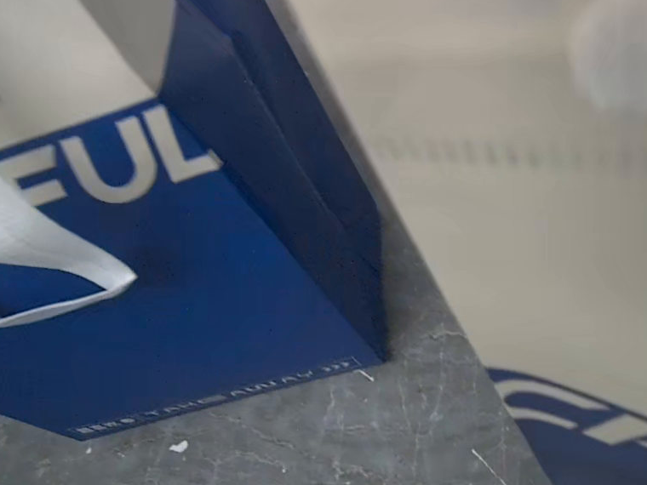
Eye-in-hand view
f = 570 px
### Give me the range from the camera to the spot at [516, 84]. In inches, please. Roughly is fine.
2 in

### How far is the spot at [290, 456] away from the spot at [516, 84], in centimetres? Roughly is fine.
31 cm

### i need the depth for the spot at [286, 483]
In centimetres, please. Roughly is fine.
32 cm

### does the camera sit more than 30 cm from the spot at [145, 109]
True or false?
false

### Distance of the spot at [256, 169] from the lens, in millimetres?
228 mm

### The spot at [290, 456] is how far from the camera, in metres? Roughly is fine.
0.32 m

